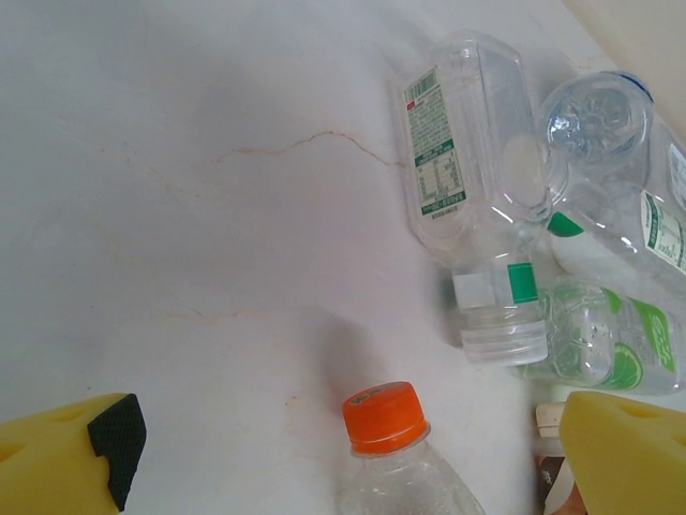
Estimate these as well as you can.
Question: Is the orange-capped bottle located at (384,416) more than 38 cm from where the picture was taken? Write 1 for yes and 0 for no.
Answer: 0

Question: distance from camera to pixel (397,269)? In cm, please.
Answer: 21.7 cm

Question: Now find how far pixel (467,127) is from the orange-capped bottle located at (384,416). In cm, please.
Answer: 13.4 cm

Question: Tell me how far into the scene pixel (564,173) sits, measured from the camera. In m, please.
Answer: 0.247 m

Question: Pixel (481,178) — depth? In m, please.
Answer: 0.192 m

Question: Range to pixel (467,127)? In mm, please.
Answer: 197 mm

